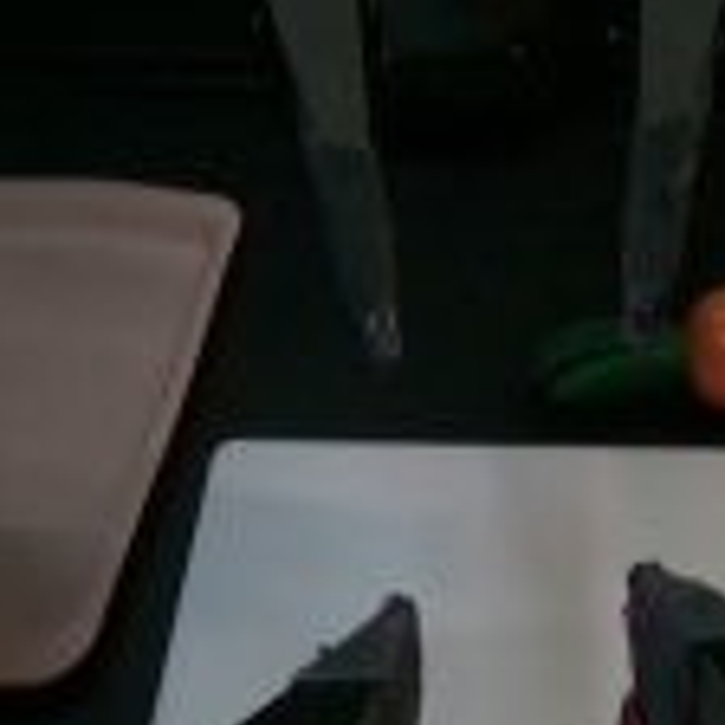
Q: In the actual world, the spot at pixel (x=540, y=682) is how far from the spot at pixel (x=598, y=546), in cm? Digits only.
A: 5.0
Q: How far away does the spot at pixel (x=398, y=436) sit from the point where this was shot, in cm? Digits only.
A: 38.0
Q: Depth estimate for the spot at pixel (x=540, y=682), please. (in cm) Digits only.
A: 30.2
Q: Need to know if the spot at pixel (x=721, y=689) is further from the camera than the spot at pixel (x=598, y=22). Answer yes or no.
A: no
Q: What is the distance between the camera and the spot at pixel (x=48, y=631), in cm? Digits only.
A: 32.8
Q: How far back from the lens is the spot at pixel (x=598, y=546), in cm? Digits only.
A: 33.5
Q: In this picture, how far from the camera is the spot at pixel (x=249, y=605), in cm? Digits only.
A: 33.1
